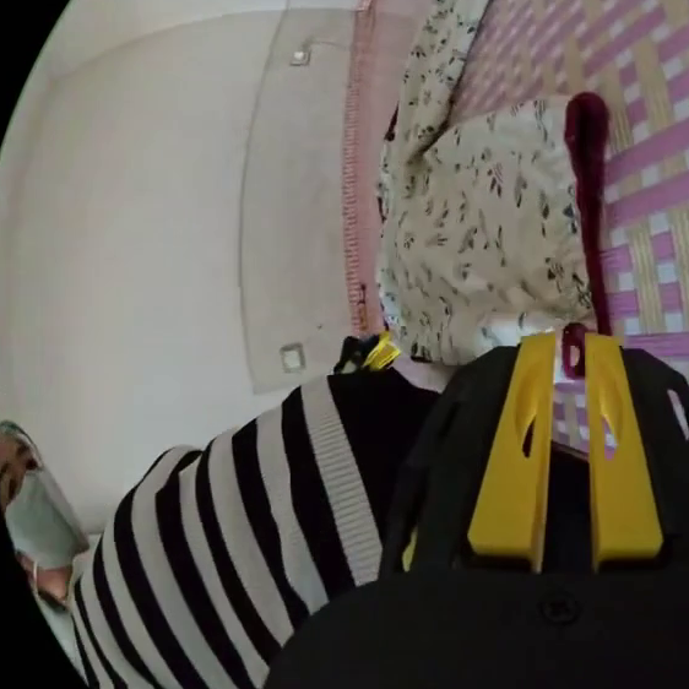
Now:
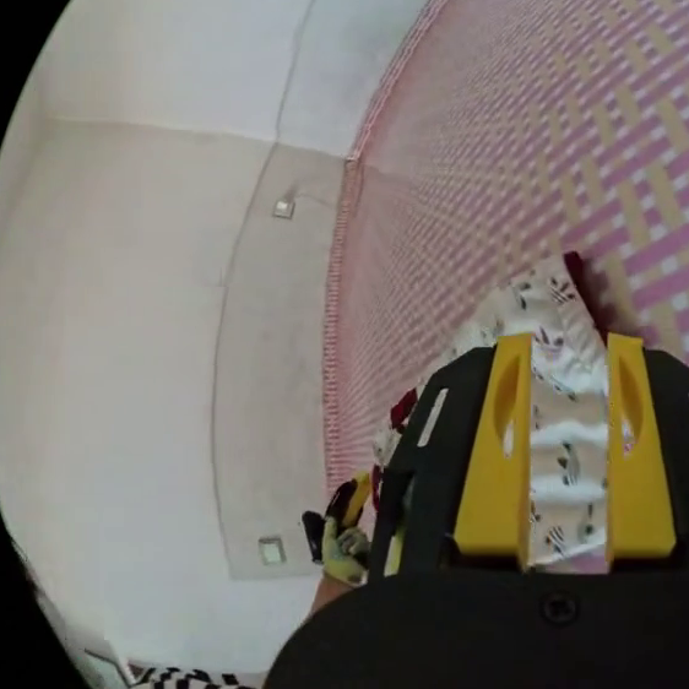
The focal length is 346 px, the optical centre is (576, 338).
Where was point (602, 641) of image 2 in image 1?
on the gripper
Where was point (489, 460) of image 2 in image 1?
moved
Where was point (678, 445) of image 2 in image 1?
on the gripper
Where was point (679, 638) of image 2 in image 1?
on the gripper
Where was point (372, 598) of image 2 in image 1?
on the gripper
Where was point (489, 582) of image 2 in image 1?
on the gripper
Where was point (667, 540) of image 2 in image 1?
on the gripper
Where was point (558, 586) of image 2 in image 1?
on the gripper
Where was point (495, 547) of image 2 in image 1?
on the gripper
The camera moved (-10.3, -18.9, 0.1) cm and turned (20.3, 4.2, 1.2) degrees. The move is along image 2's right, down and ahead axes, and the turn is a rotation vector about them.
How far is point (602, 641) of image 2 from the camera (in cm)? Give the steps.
In image 1: it moves with the camera, so can't triangulate
Depth by eye ≈ 3.9 cm
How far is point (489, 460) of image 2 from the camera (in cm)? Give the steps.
In image 1: it moved, so can't triangulate
Depth by eye ≈ 7.3 cm
